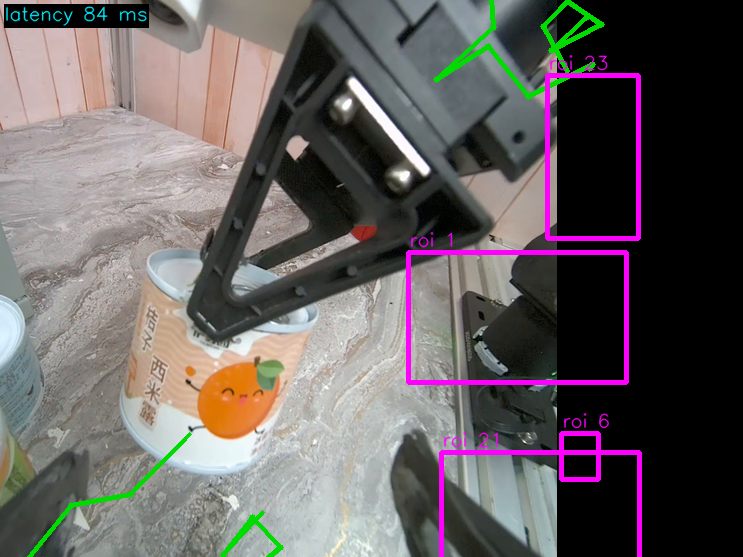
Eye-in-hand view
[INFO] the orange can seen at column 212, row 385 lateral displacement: Left 0.7 cm.
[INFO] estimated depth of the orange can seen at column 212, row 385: 11.1 cm.
